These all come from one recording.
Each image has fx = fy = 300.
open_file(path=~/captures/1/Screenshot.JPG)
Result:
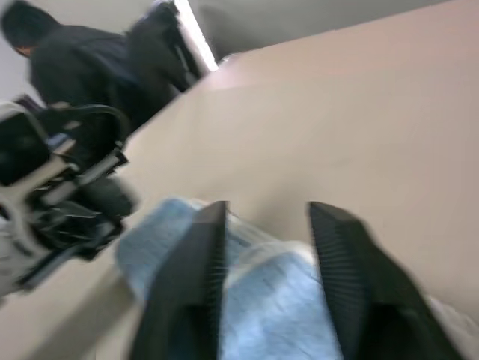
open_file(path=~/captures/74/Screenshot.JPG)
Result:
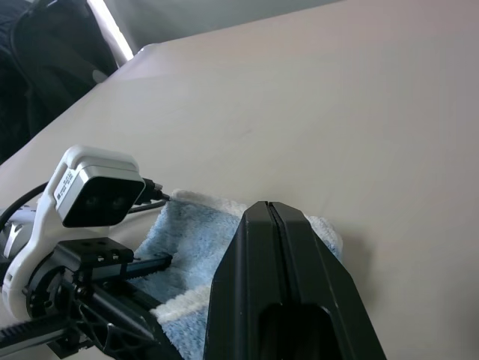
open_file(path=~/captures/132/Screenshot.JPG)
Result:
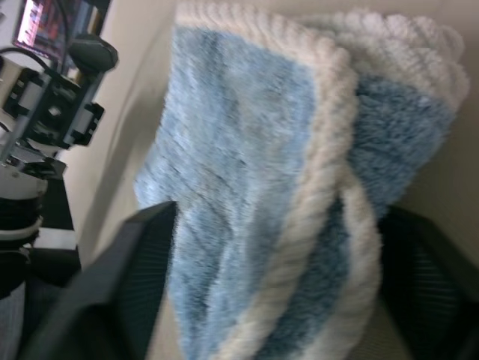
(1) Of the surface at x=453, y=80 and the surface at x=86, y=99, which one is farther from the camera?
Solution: The surface at x=86, y=99
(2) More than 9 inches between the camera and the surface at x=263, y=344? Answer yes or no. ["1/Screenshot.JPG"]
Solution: No
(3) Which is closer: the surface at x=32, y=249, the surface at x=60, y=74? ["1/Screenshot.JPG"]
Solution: The surface at x=32, y=249
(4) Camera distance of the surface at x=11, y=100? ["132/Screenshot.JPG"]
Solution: Around 8.7 inches
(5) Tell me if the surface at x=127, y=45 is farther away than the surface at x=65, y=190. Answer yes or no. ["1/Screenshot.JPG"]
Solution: Yes
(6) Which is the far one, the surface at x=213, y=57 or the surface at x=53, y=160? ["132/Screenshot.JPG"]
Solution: The surface at x=53, y=160
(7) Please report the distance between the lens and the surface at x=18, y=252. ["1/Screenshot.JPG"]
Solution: Around 8.7 inches
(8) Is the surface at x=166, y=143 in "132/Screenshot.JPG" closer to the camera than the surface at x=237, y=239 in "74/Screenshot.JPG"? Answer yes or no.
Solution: No
